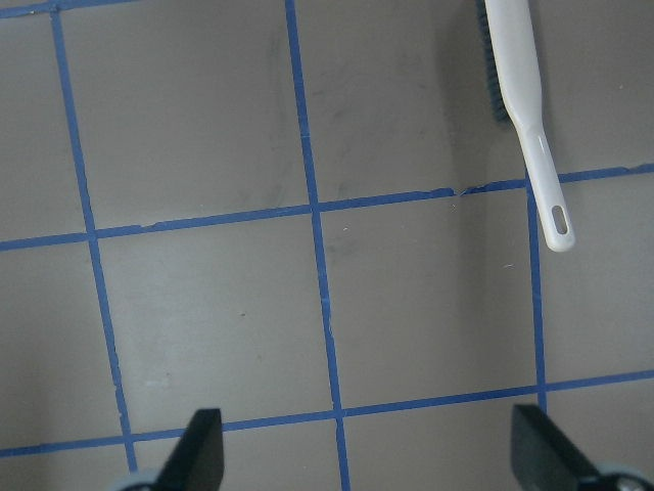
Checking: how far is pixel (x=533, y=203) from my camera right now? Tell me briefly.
It's about 521 millimeters away.

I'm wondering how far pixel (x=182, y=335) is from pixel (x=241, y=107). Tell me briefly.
Just about 259 millimeters.

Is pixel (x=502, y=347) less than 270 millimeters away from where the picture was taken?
no

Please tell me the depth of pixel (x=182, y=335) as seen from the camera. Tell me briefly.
I'd say 532 millimeters.

